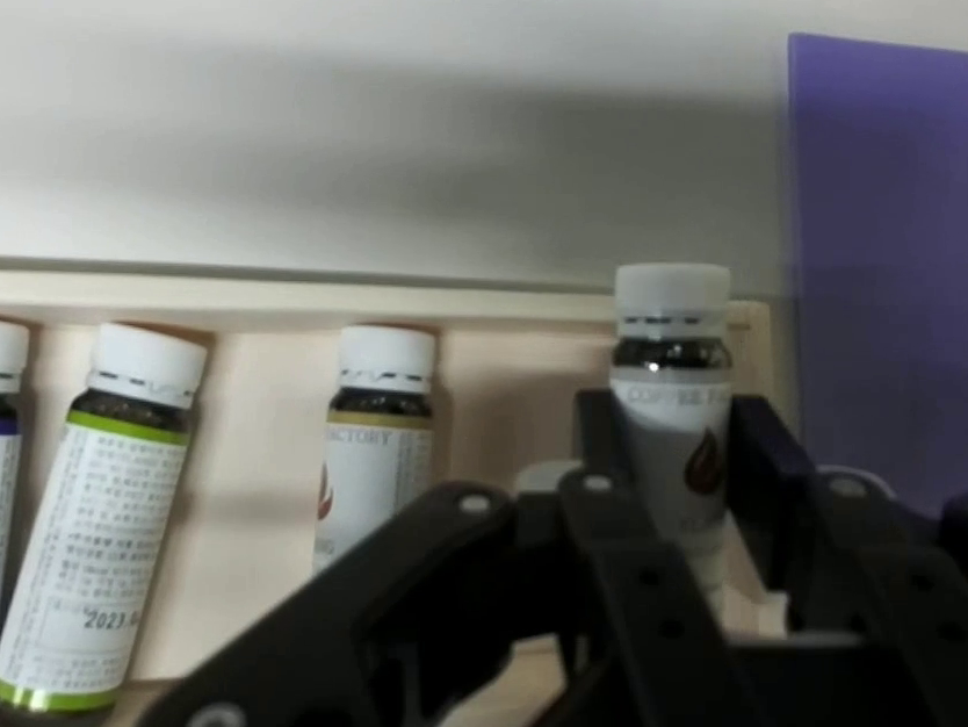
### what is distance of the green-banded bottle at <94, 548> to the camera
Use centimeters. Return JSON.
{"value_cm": 16.8}

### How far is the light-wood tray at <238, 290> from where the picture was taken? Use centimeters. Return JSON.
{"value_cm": 19.2}

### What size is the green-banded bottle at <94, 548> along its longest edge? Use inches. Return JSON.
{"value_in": 3.0}

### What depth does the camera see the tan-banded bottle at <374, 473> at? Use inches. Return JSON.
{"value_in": 7.2}

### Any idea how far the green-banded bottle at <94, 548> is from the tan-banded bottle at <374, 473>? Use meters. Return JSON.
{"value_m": 0.056}

